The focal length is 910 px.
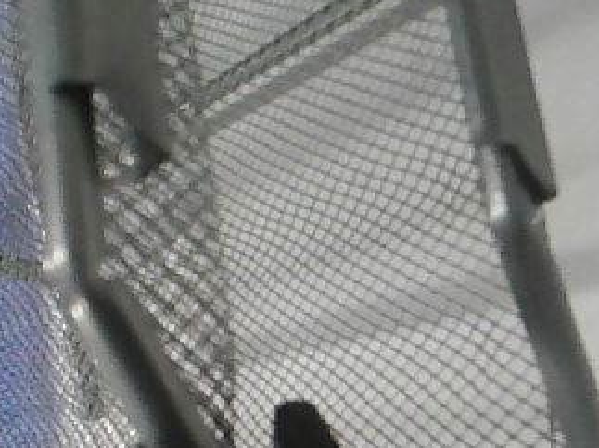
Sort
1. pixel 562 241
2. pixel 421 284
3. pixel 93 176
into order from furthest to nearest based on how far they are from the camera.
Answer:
pixel 421 284
pixel 562 241
pixel 93 176

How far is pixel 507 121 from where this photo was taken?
0.12 m

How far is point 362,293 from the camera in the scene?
250 mm

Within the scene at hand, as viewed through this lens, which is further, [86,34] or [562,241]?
[562,241]

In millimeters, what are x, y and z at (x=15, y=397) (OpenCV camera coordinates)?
(-79, 48, 248)

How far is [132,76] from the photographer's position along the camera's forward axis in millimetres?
84

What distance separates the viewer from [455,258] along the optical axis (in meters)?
0.23

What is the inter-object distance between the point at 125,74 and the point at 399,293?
16.7 centimetres

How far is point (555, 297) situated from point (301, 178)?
0.476ft

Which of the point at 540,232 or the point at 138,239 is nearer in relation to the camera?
the point at 138,239

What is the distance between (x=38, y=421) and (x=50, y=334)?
0.03 metres

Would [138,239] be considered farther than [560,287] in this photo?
No

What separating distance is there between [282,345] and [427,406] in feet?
0.19

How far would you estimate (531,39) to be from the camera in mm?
211

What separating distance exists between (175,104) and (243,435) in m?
0.20

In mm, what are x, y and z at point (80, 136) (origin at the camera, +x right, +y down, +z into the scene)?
(-19, -8, 77)

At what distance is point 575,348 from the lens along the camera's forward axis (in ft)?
0.44

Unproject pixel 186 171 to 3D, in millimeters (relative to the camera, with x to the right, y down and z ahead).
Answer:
(-14, -6, 109)

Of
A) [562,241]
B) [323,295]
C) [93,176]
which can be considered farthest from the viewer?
[323,295]

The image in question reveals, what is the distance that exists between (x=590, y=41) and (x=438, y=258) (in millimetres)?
61

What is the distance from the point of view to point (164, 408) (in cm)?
8.2

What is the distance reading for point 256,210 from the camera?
28.2 centimetres

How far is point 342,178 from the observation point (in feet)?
0.83
